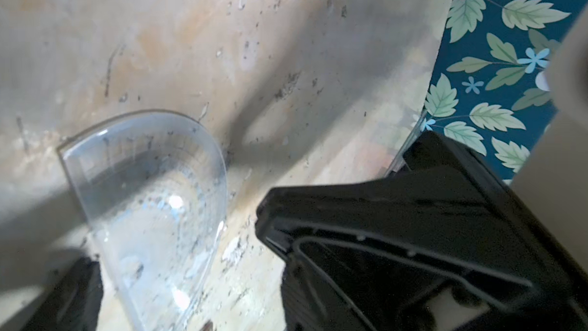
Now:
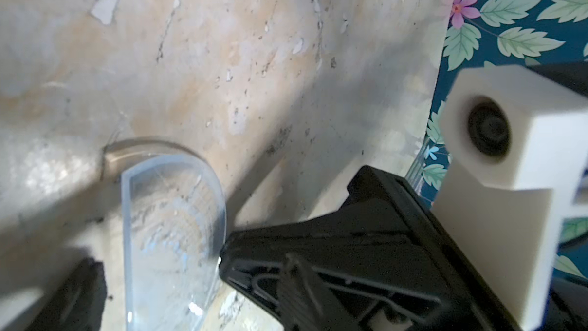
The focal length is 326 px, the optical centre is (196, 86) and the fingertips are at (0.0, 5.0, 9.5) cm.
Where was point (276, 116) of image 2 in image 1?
[285, 58]
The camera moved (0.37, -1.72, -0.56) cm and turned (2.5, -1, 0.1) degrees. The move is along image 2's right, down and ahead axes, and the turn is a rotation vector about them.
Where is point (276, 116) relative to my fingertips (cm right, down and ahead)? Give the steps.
Match in image 1: (285, 58)
Lens distortion: small, but non-square pixels can throw off triangulation
Depth ~ 14.1 cm
Right of the camera = (x - centre x) * depth / focal length = (276 - 196) * 14.1 / 326 = 3.5 cm
Down from the camera = (y - centre y) * depth / focal length = (116 - 86) * 14.1 / 326 = 1.3 cm
Offset = (right, down, depth) - fingertips = (3.5, 1.3, 14.1) - (0.0, 5.0, 9.5) = (3.5, -3.7, 4.6) cm
Between the fingers? no
